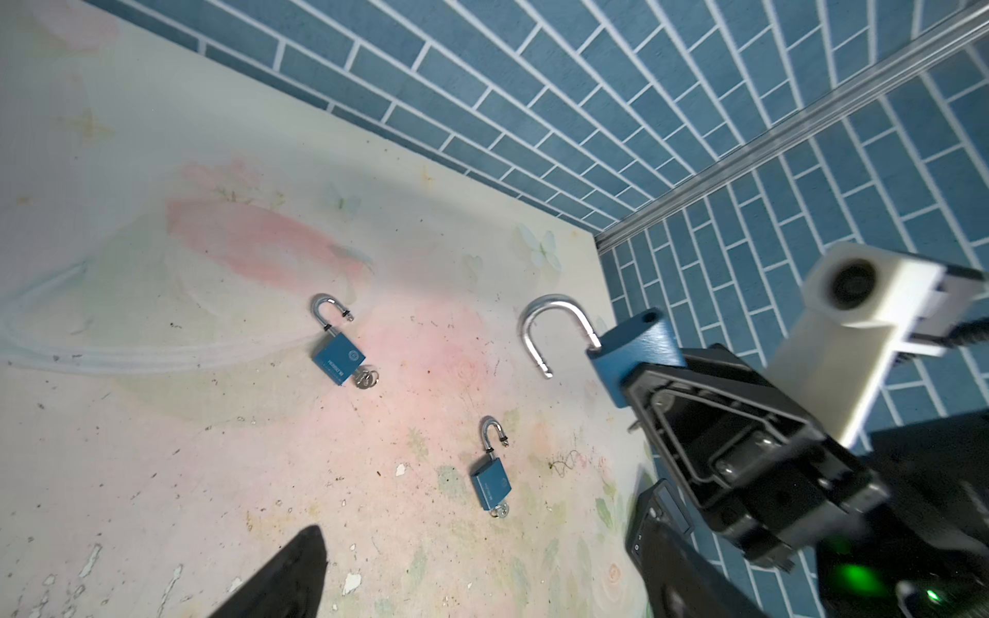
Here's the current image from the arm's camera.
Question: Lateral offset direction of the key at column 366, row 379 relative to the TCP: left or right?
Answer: left

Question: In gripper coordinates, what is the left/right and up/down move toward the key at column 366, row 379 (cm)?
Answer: 11.3 left / 10.5 down

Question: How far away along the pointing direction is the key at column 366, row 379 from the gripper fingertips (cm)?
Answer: 23.7

